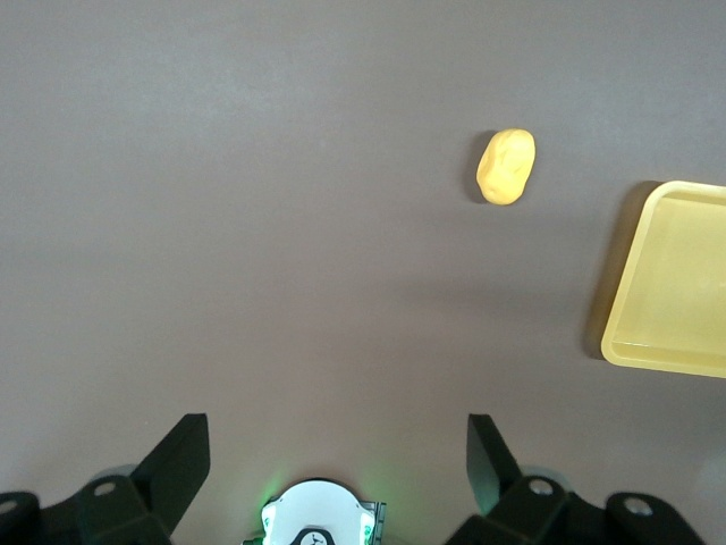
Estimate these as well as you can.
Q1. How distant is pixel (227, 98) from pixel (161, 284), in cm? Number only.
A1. 27.3

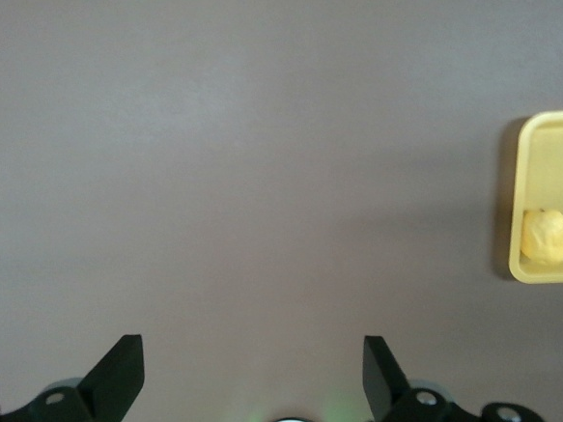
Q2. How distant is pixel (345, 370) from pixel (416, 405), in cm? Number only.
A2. 62.3

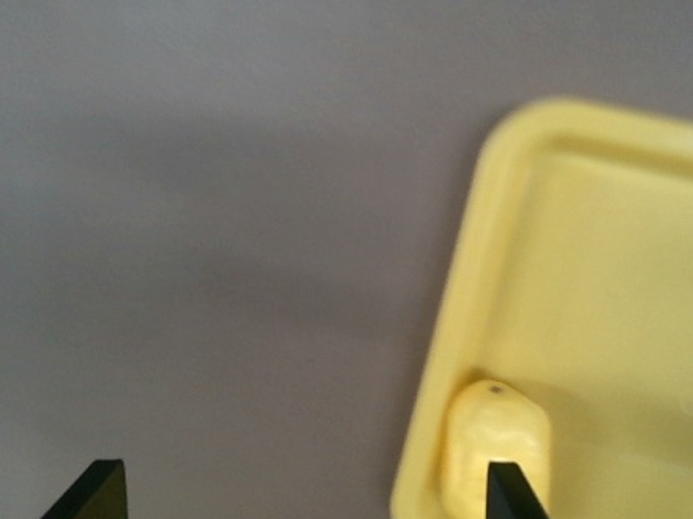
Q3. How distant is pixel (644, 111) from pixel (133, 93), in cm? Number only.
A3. 28.8

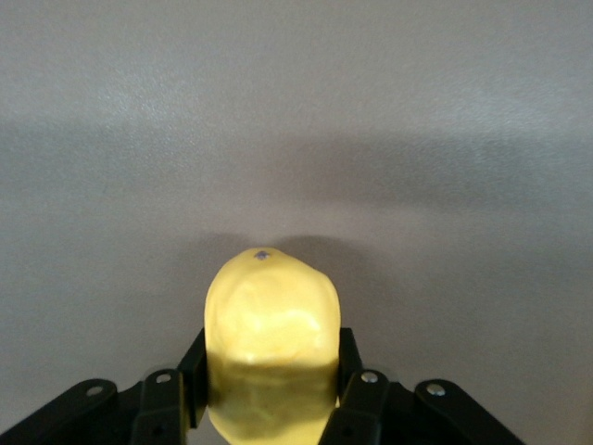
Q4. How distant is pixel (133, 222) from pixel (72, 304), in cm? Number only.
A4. 5.6

